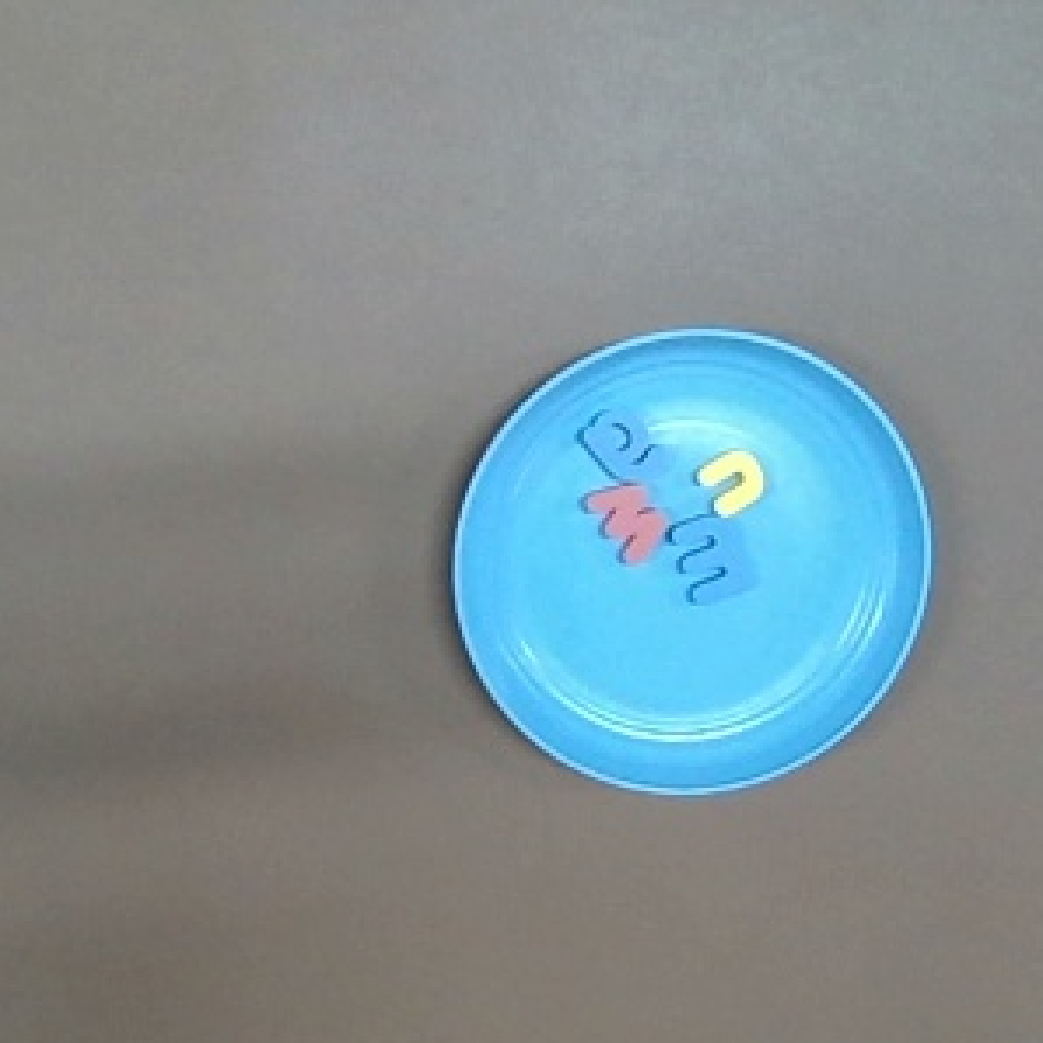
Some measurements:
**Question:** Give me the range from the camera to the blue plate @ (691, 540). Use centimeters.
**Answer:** Looks like 57.4 cm.

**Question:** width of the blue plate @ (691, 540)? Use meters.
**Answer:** 0.196 m

